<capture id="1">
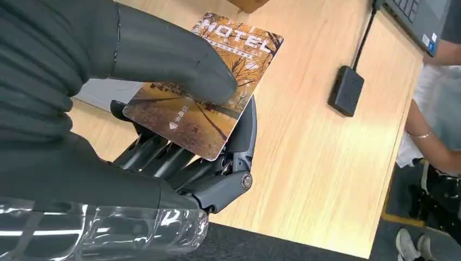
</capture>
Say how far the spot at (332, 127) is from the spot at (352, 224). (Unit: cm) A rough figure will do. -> 18 cm
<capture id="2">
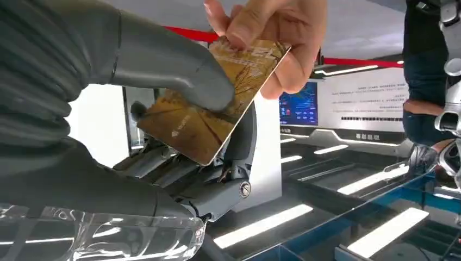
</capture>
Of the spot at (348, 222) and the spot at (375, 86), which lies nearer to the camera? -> the spot at (348, 222)
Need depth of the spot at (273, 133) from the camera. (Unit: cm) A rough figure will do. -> 351 cm
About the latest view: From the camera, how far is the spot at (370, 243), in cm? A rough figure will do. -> 213 cm
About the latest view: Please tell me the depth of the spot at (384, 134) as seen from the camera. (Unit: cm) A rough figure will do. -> 545 cm
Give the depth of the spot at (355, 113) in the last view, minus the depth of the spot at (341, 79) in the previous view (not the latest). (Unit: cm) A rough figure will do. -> 554 cm
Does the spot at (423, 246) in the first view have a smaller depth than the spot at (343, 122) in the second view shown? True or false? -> true
